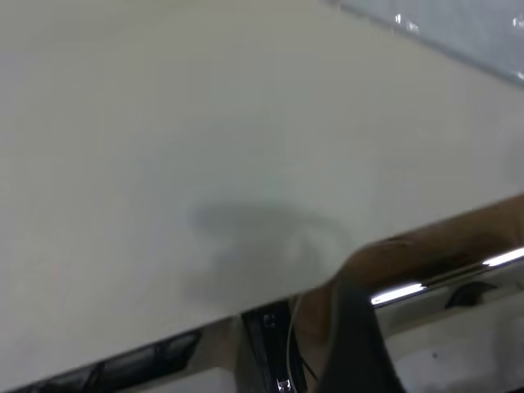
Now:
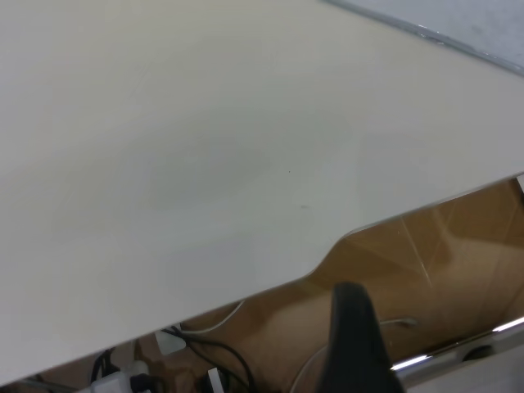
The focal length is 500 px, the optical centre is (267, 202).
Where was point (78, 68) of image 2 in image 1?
[106, 86]
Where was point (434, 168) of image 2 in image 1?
[444, 186]
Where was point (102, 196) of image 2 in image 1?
[140, 214]
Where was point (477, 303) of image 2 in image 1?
[473, 224]
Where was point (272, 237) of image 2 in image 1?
[293, 251]
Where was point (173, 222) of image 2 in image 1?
[205, 237]
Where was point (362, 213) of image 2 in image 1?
[375, 229]
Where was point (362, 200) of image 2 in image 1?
[375, 217]
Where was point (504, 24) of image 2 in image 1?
out of view
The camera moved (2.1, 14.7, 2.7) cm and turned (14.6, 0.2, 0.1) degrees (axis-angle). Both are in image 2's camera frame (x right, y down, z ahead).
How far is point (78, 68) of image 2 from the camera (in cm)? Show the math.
Same point in image 1: (106, 86)
Lens distortion: small
Corrected for the turn = (106, 86) rotated by (-14.6, -0.2, -0.1) degrees = (108, 216)
Parallax in y = 216 - 68 = 148 px
Pixels from centre = 216 - 202 = 14 px
Depth = (focal length * move down - pixels from centre * move ahead) / parallax = (500 * 14.7 - 14 * 2.7) / 148 = (7350 - 37.8) / 148 = 7312.2 / 148 = 49.4 cm
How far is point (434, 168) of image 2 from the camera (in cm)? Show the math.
Same point in image 1: (444, 186)
Lens distortion: small
Corrected for the turn = (444, 186) rotated by (-14.6, -0.2, -0.1) degrees = (446, 315)
Parallax in y = 315 - 168 = 147 px
Pixels from centre = 315 - 202 = 113 px
Depth = (focal length * move down - pixels from centre * move ahead) / parallax = (500 * 14.7 - 113 * 2.7) / 147 = (7350 - 305.1) / 147 = 7044.9 / 147 = 47.9 cm
